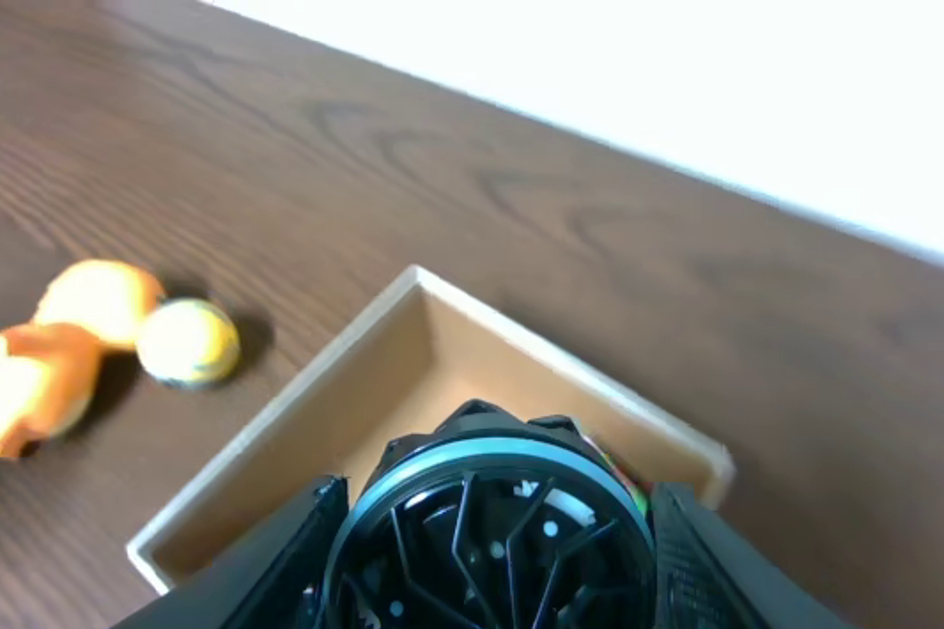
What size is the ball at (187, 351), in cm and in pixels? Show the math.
True span: about 5.5 cm
Opposite edges: (187, 300), (187, 387)
Span in pixels = 387 - 300 = 87 px
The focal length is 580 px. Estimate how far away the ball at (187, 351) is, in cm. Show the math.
Distance from the camera = focal length * true span / span in pixels = 580 * 5.5 / 87 = 36.7 cm
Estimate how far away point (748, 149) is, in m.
0.452
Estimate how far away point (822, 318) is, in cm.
41.1
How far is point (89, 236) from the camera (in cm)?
46.6
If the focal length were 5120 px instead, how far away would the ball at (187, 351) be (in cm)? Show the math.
Distance from the camera = focal length * true span / span in pixels = 5120 * 5.5 / 87 = 323.7 cm
